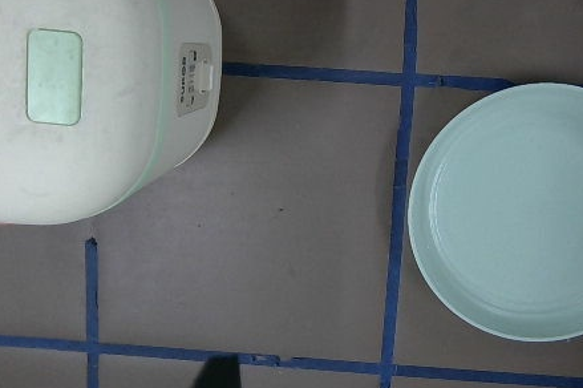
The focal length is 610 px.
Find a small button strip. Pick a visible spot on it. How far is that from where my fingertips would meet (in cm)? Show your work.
Where the fingertips would meet: at (425, 369), depth ≈ 16.0 cm
Small button strip: at (194, 76), depth ≈ 38.3 cm
Ahead = object depth - fingertip depth = 38.3 - 16.0 = 22.3 cm
Right of the fingertips ≈ -12.9 cm
Down from the fingertips ≈ -9.9 cm
Total distance = √(ahead² + right² + down²) = √(22.3² + (-12.9)² + (-9.9)²) = 27.6 cm
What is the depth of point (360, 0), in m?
0.470
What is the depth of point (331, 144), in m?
0.488
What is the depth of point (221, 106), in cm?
48.5
